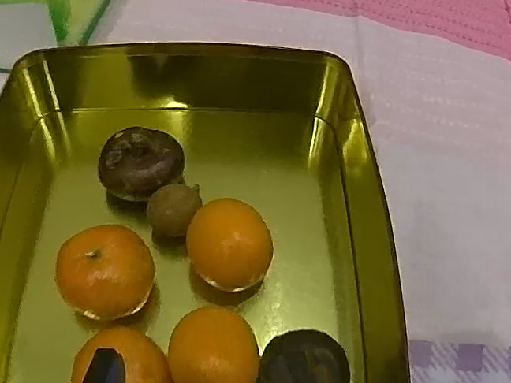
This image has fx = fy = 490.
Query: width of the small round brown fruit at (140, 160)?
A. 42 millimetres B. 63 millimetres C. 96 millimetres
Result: A
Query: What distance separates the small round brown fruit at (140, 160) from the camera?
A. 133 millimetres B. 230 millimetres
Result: B
